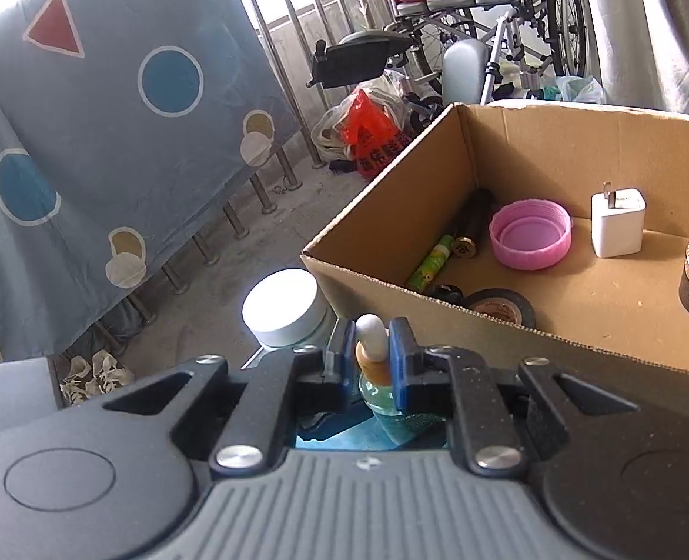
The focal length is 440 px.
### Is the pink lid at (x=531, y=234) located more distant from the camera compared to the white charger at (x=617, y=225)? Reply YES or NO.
YES

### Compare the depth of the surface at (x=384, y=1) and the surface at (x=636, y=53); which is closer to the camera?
The closer one is the surface at (x=636, y=53).

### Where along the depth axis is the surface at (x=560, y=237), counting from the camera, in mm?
Approximately 369 millimeters.

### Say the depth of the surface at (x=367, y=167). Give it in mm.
Depth: 1493 millimeters.

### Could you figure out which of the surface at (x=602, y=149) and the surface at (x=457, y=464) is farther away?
the surface at (x=602, y=149)

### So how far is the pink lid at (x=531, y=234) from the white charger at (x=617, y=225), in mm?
Around 89 millimeters.

